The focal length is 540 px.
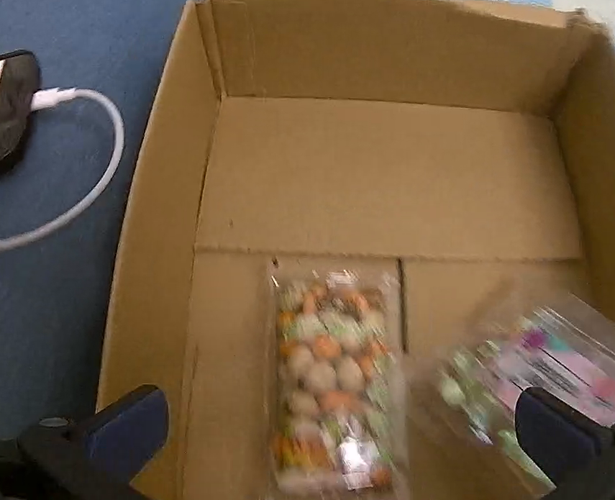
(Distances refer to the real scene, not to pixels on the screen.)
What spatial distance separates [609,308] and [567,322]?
0.061m

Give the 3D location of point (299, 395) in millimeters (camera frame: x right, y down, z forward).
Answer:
(-5, 76, 276)

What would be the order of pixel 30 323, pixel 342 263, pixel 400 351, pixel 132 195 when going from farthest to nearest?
pixel 342 263 > pixel 400 351 > pixel 132 195 > pixel 30 323

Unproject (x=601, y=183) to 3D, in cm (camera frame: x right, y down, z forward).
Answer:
(19.1, -4.5, 31.1)

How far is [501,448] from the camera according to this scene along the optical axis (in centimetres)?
25.0

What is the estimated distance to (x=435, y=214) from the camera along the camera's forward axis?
0.349 metres

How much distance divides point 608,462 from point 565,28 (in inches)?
12.41

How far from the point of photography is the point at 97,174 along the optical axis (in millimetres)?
244

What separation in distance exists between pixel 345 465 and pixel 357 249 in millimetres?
138

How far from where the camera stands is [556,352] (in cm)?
24.8

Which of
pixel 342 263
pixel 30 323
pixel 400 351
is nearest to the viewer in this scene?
pixel 30 323

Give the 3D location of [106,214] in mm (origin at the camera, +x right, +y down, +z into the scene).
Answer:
(-98, -17, 249)

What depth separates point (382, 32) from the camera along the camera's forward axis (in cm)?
33.2

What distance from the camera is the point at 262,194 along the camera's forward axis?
357 mm

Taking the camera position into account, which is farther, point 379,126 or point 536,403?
point 379,126

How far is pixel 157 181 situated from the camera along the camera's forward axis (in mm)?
272

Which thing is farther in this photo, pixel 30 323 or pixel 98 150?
pixel 98 150

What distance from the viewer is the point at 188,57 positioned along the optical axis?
31.0cm

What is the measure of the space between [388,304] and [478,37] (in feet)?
0.613

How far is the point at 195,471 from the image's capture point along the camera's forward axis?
0.924 feet

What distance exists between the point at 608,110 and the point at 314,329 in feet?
0.766
